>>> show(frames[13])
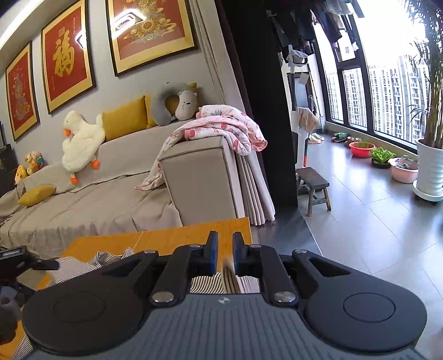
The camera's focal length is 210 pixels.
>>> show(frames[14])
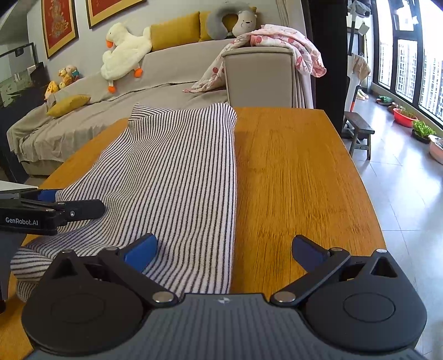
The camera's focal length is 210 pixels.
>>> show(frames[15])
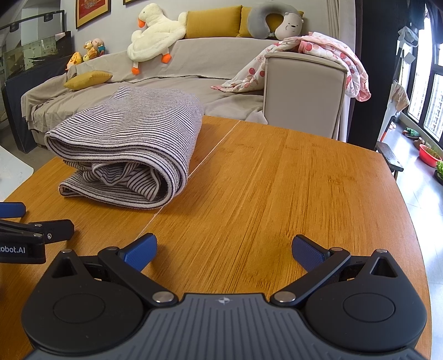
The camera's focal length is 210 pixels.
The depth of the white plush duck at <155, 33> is 108.3 cm.
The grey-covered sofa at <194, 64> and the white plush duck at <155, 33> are 43.4 cm apart.
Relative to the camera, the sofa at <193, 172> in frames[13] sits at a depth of 68.8 cm.
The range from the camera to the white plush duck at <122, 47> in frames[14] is 118.8 cm.
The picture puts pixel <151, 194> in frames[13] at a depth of 86.6 cm.
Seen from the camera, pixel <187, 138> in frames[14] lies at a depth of 23.1 cm.
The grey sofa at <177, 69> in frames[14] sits 115.7 cm from the camera.
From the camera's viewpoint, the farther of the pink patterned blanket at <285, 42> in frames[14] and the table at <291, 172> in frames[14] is the pink patterned blanket.
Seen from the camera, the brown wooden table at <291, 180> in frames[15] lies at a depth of 21.4 cm.
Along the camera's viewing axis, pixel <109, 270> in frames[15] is 6.8 cm out.
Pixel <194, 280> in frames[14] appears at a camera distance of 11.5 cm.
